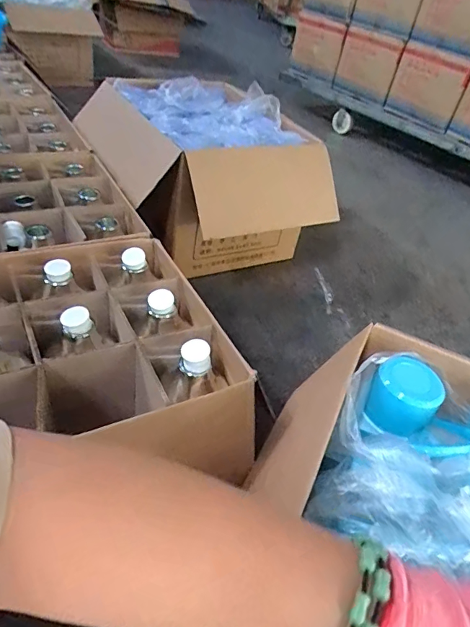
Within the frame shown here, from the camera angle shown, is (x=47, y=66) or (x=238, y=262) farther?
(x=47, y=66)

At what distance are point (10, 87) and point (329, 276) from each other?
1234mm

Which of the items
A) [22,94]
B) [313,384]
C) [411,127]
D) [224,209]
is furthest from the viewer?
[411,127]

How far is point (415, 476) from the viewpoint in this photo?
51.6 centimetres

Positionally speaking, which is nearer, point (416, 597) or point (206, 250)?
point (416, 597)

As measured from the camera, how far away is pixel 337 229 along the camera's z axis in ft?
6.162

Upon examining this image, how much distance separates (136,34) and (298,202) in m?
1.688

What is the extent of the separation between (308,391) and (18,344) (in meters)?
0.513

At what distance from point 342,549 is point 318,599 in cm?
2.2

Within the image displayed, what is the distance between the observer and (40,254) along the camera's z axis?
2.776ft

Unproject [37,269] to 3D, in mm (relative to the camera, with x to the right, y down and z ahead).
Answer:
(-386, -86, 873)

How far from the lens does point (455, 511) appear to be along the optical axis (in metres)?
0.487

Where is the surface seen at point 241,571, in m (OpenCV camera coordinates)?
(0.002, 0.104, 0.180)

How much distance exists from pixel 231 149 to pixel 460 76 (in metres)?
1.703

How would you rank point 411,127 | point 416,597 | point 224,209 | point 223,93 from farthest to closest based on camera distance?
point 411,127, point 223,93, point 224,209, point 416,597

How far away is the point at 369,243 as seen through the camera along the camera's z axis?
1.834 metres

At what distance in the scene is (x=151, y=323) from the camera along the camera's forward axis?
0.784 m

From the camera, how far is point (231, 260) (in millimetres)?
1502

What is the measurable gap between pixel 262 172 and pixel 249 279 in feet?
1.194

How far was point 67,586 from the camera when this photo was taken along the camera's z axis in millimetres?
190

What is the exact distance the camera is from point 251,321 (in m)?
1.345

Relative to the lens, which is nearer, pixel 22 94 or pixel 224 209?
pixel 224 209

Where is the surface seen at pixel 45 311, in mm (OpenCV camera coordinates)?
(-328, -3, 772)
